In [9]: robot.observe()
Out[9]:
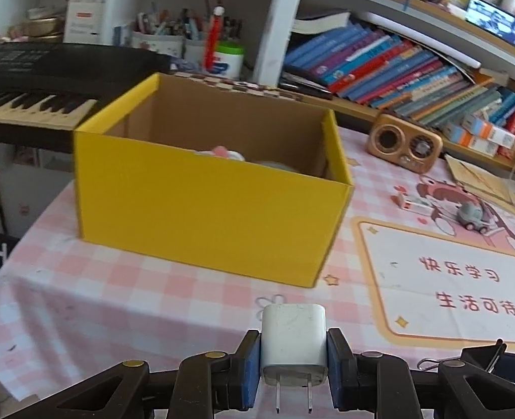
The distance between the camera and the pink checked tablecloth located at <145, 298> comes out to 308 mm.
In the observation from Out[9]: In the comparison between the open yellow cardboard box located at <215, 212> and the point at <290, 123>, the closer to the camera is the open yellow cardboard box located at <215, 212>.
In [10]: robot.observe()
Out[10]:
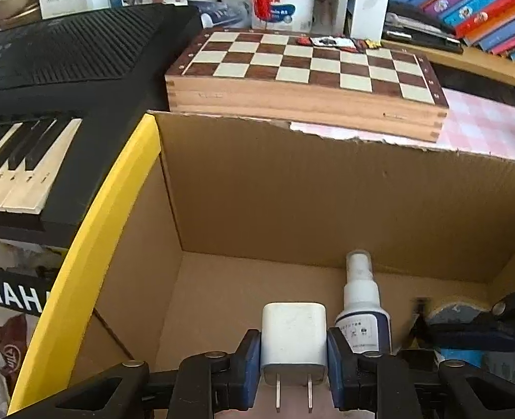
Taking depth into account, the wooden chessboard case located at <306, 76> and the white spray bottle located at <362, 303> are 238 mm apart.
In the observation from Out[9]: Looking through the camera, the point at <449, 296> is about 389 mm away.
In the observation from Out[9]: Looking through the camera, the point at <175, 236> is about 334 mm away.
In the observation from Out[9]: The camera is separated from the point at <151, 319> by 300 mm.
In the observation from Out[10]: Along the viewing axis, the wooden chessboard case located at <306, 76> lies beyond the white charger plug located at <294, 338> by 223 mm.
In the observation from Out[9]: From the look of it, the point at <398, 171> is 664 mm from the camera.
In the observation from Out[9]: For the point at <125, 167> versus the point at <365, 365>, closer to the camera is the point at <365, 365>.
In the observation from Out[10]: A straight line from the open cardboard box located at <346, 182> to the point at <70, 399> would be 163 mm long.
